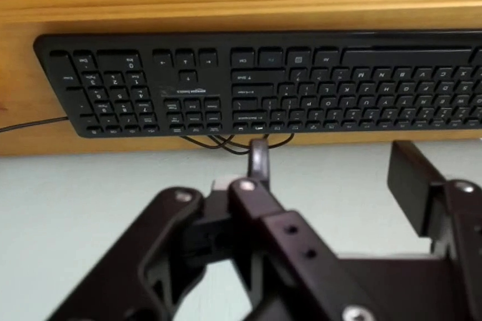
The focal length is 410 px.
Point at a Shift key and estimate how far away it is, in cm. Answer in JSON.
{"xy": [254, 75], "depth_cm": 36.3}
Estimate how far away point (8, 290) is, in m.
0.454
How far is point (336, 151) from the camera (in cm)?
53.6
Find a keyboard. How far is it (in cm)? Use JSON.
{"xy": [304, 81], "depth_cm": 37.6}
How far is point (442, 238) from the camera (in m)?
0.109
